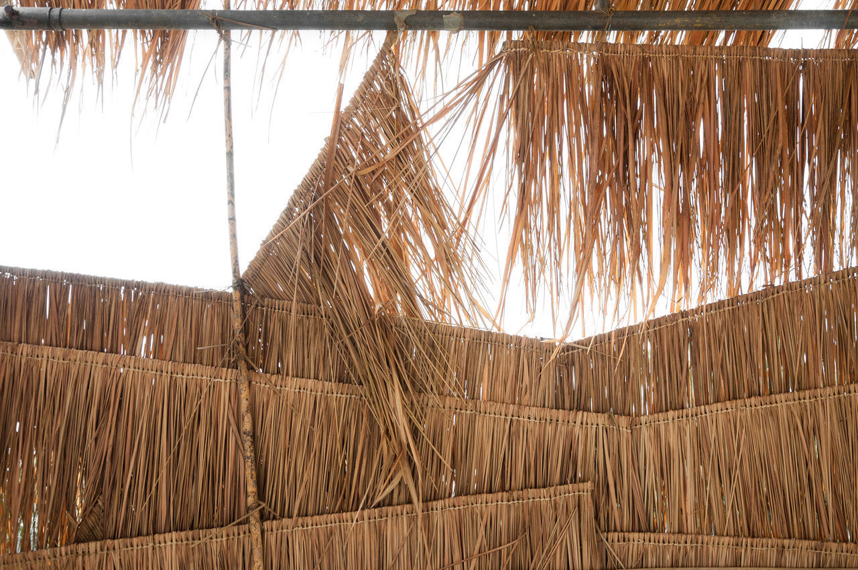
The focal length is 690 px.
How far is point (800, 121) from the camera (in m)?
1.946
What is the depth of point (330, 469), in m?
1.814
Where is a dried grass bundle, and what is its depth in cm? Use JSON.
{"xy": [371, 247], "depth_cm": 184.0}
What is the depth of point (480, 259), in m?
1.892
